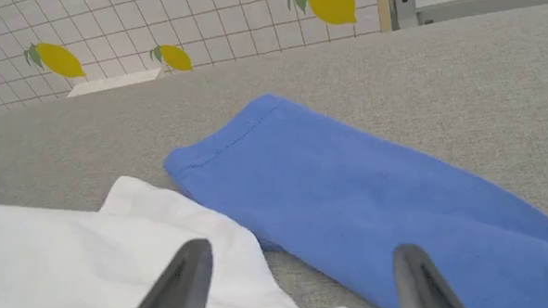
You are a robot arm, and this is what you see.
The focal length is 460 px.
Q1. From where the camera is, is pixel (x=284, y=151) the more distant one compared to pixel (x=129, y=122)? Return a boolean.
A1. False

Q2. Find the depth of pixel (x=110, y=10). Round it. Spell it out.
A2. Ninety-five centimetres.

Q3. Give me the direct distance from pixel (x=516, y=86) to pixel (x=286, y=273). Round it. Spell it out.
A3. Eighteen centimetres.

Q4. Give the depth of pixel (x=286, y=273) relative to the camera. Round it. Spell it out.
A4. Twenty-two centimetres.

